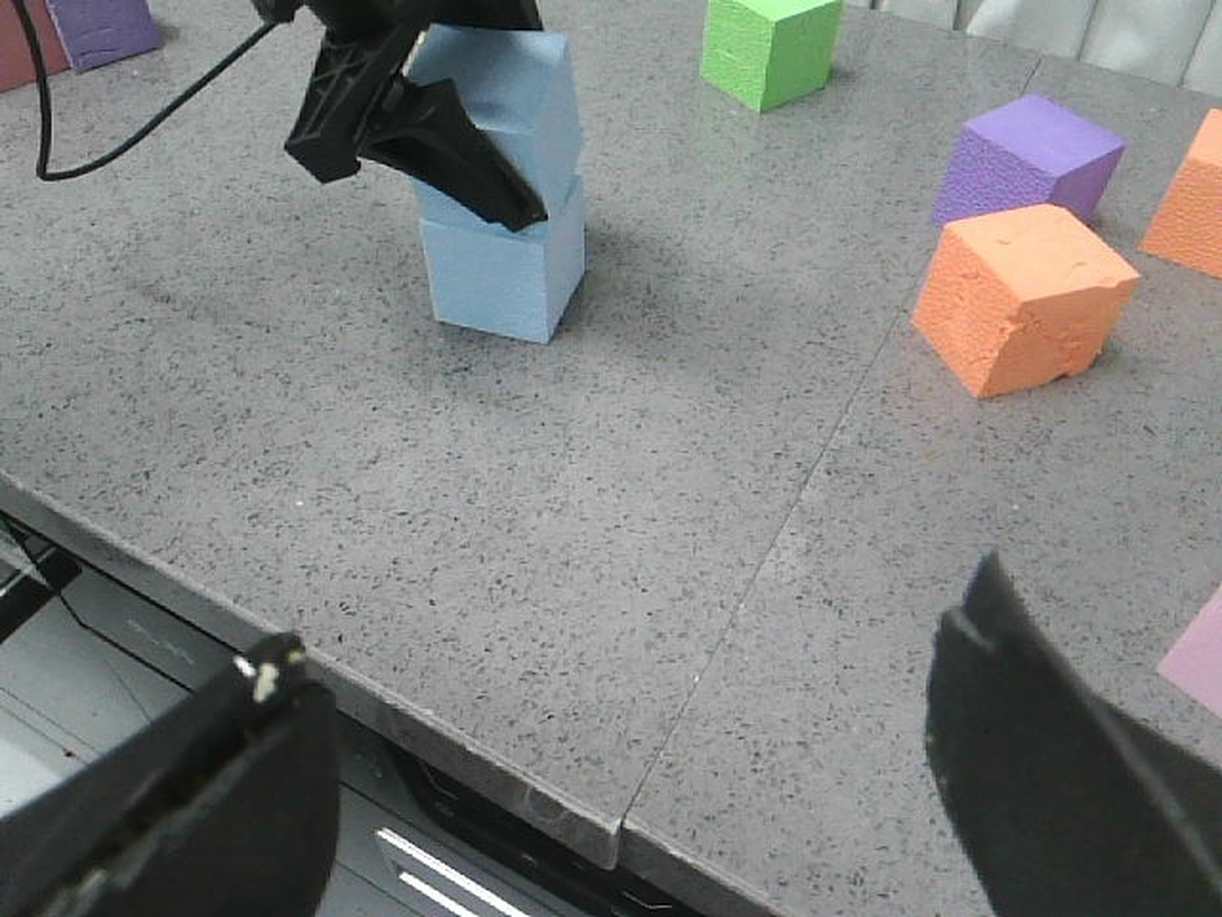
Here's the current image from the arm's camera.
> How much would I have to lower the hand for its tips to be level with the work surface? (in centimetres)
about 20.2 cm
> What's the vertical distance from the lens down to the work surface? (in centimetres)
about 31.0 cm
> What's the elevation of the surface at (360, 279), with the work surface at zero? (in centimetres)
about 0.0 cm
